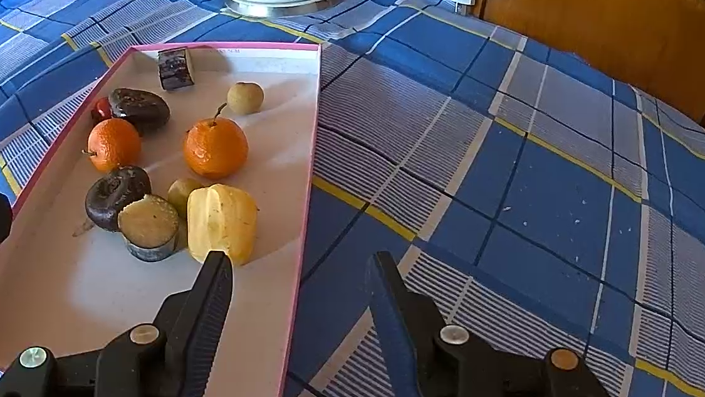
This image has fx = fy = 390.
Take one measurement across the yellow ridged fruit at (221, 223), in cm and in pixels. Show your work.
Real size ≈ 3.9 cm
Endpoints: (186, 221), (256, 226)
Apparent size = √((256 - 186)² + (226 - 221)²) = 70 px
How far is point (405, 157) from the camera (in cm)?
27.4
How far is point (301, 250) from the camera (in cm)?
18.4
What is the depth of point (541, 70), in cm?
37.1
